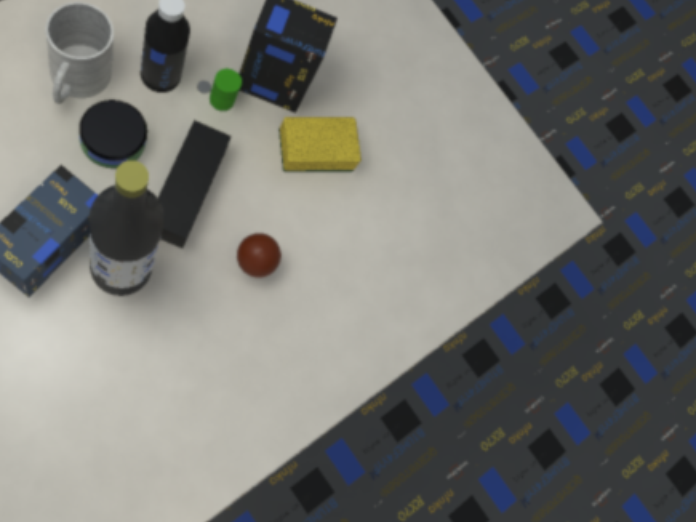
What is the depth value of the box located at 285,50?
100.9 cm

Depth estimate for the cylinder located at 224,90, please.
106.2 cm

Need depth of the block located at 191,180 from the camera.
102.6 cm

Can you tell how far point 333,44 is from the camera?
119.4 cm

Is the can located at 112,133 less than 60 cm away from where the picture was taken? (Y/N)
N

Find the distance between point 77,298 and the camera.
99.1 cm

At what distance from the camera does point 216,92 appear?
107.2 cm

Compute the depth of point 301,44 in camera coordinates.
100.0 cm

